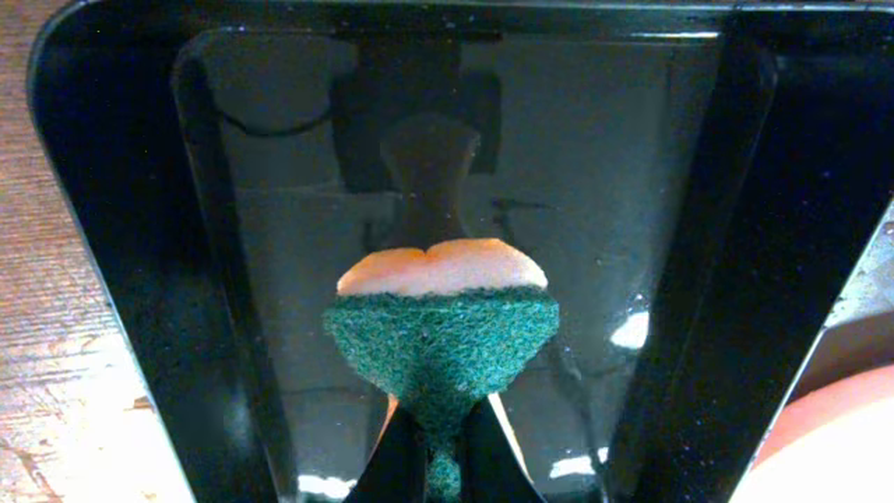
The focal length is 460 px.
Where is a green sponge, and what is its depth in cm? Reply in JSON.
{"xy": [442, 348], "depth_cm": 8.0}
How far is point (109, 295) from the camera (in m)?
0.11
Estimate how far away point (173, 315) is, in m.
0.14
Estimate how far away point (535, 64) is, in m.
0.13
